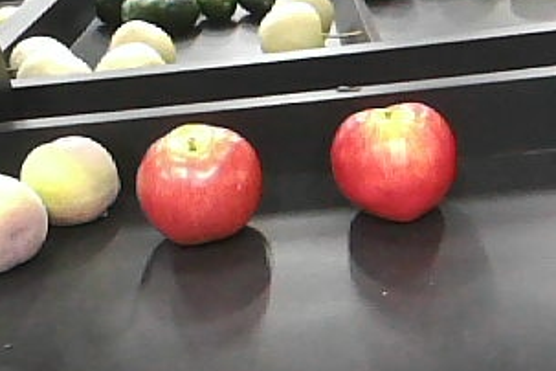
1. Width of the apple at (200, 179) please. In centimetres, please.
9.7 centimeters, roughly.
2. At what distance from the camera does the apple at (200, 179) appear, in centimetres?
68.8 centimeters.
